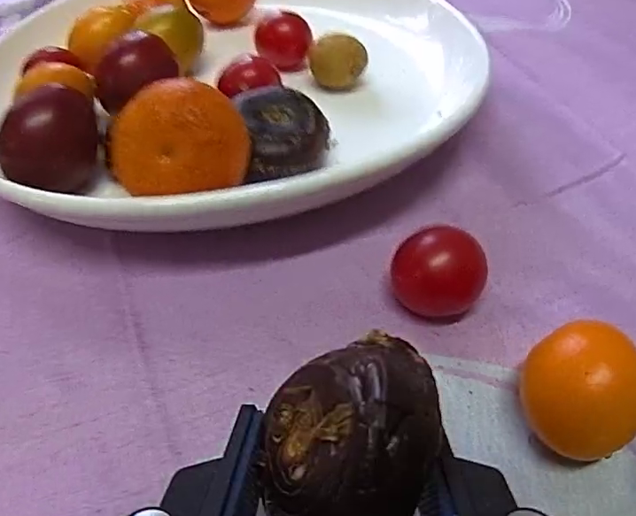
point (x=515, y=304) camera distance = 177 millimeters
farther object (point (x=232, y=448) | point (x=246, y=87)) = point (x=246, y=87)
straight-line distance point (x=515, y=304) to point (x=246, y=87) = 132 millimeters
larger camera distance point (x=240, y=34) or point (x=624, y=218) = point (x=240, y=34)
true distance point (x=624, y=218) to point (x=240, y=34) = 225 millimeters
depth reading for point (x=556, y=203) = 213 millimeters
